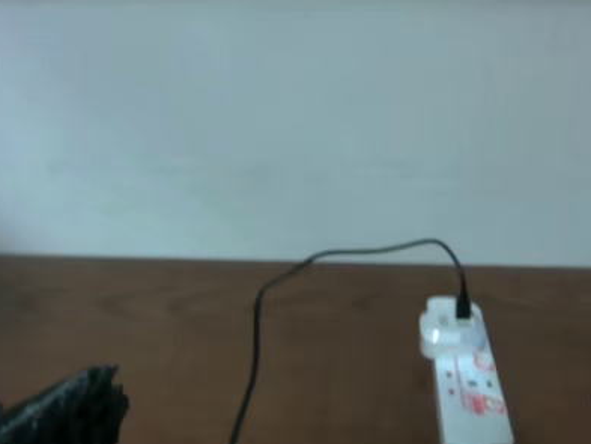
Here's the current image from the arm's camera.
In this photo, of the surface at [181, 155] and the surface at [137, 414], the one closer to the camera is the surface at [137, 414].
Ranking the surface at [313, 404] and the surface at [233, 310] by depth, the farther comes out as the surface at [233, 310].
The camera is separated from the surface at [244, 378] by 54.1 cm.
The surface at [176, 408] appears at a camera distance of 51.6 cm.
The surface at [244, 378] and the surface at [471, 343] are 24.8 cm apart.
